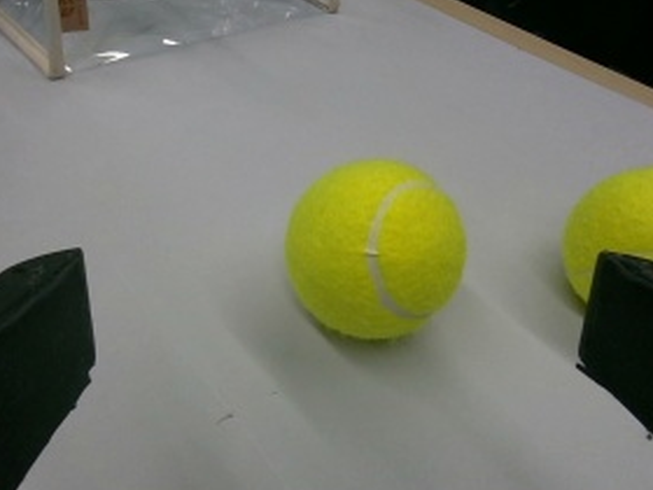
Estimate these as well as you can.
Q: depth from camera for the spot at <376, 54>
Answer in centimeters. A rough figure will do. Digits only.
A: 39
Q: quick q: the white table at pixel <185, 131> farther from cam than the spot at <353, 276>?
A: Yep.
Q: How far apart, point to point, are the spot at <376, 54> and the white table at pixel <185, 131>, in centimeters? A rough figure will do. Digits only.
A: 18
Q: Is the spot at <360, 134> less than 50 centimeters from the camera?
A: Yep.
